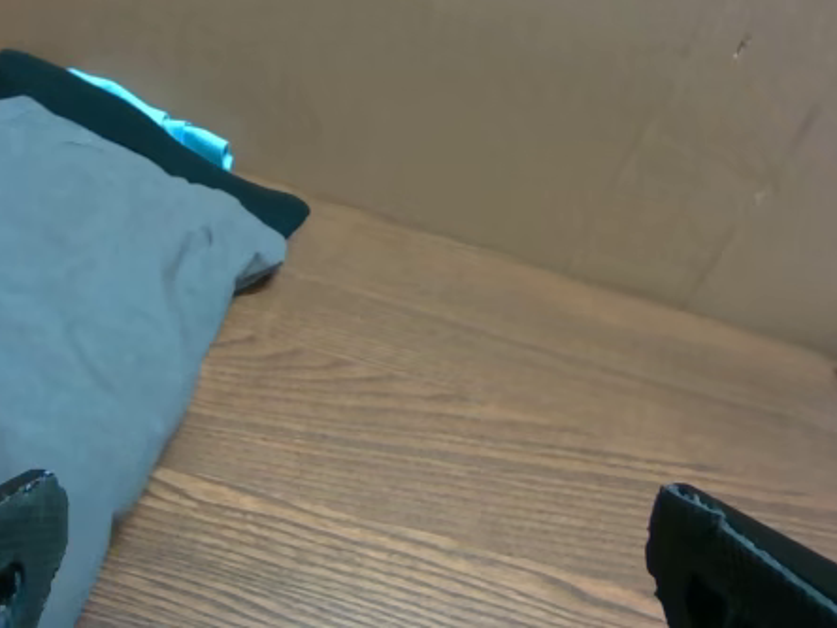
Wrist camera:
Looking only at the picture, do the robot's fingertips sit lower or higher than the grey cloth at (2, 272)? Lower.
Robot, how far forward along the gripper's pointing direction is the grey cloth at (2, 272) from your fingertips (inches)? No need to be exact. Roughly 8 in.
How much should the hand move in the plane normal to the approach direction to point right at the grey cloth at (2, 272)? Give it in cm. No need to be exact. Left 18 cm and down 5 cm.
